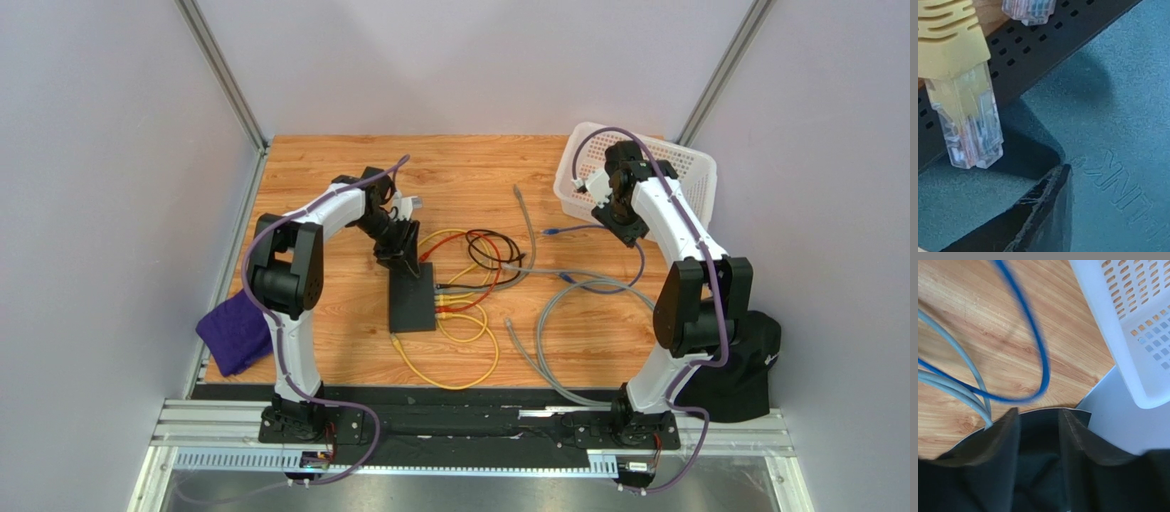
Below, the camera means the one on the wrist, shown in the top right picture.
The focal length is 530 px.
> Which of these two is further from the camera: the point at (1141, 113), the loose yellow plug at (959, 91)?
Farther: the point at (1141, 113)
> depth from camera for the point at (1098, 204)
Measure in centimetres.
17.2 centimetres from the camera.
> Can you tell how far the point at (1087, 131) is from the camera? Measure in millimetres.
Its depth is about 148 millimetres.
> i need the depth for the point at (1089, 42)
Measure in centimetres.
12.7 centimetres, roughly.
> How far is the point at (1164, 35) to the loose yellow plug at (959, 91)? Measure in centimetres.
Looks like 5.7 centimetres.
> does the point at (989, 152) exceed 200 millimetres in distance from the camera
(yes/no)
No
